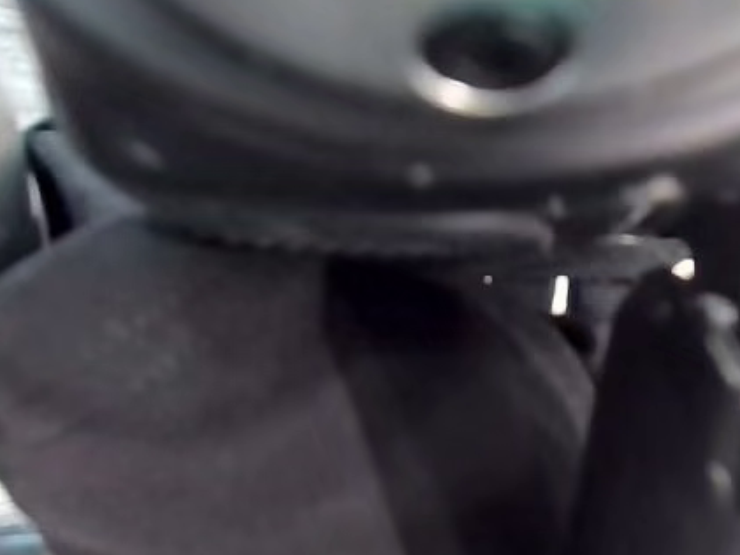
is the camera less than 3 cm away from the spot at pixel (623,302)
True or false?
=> False.
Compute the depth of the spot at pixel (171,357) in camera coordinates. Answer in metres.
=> About 0.071 m.
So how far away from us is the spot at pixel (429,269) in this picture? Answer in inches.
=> About 2.9 in.
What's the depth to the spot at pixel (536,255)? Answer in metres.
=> About 0.068 m.
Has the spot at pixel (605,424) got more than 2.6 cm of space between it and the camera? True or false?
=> True.
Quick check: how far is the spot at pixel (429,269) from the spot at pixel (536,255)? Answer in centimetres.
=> About 1.5 cm.
